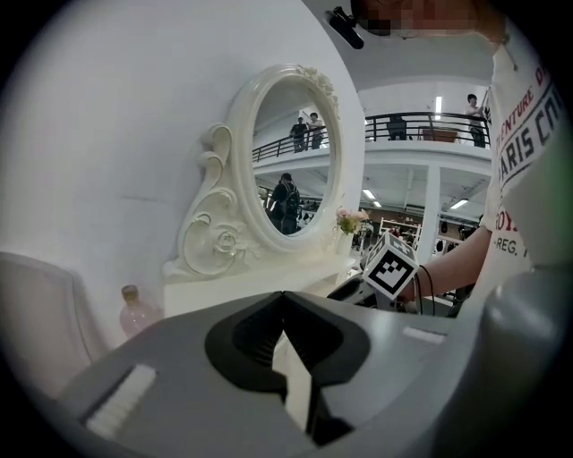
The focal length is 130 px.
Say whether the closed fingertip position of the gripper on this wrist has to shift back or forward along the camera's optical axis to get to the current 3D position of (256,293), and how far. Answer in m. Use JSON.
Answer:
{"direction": "forward", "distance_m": 0.155}

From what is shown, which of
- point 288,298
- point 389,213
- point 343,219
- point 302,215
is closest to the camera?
point 288,298

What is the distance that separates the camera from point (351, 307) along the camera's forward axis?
74 mm

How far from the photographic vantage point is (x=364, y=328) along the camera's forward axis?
0.169 ft

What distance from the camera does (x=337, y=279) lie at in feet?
1.772

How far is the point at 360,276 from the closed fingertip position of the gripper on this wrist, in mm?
212

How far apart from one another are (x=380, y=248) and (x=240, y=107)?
15.17 inches

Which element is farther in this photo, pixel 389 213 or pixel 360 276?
pixel 389 213

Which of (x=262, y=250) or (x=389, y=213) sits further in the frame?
(x=389, y=213)

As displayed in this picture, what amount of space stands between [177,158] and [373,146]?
11.609 feet

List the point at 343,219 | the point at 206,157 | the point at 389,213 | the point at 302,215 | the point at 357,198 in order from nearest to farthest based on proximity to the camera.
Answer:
the point at 206,157 → the point at 302,215 → the point at 343,219 → the point at 357,198 → the point at 389,213

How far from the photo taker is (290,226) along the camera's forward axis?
0.481 meters

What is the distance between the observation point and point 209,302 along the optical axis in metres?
0.206

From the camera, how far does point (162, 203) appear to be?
0.208 m

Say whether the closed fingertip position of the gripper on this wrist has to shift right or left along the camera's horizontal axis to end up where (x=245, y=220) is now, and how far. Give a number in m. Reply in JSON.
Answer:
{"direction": "left", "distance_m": 0.098}

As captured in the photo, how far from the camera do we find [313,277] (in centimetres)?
38.2

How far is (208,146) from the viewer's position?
23.5 centimetres

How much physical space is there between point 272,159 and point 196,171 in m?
0.214

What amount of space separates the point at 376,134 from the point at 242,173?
396.3 cm

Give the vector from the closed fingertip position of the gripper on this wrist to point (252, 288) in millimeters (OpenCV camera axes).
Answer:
(-79, 84, 172)

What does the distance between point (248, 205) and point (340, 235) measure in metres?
0.601

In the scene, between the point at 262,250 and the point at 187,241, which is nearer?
the point at 187,241

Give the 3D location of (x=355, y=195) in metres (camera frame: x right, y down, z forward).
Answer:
(0.492, -0.220, 0.862)

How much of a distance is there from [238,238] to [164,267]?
0.174m

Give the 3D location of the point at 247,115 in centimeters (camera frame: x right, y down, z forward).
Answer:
(-8.0, -23.9, 23.6)

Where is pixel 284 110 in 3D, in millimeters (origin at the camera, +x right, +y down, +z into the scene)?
(-2, -375, 355)

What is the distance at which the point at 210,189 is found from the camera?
0.237 meters
